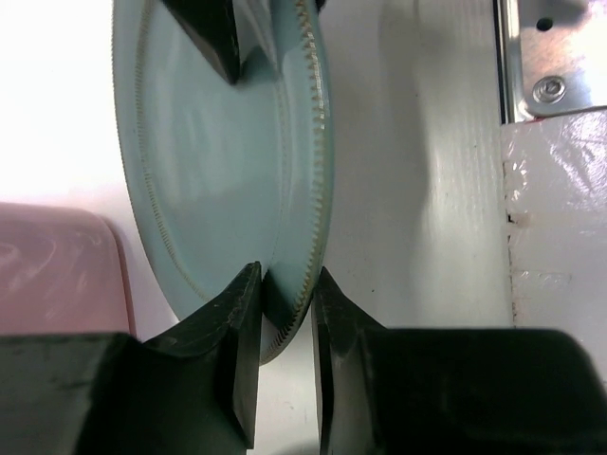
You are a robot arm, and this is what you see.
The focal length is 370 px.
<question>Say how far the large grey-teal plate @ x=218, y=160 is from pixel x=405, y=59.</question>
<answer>about 111 mm</answer>
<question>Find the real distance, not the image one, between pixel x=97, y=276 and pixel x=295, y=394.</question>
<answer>about 151 mm</answer>
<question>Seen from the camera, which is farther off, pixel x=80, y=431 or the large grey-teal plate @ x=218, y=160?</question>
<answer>the large grey-teal plate @ x=218, y=160</answer>
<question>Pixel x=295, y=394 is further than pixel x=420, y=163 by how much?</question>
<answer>about 32 mm</answer>
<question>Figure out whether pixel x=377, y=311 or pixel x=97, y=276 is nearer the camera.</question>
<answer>pixel x=377, y=311</answer>
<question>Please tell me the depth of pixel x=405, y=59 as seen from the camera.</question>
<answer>about 194 mm</answer>
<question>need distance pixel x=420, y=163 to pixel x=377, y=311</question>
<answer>about 81 mm</answer>
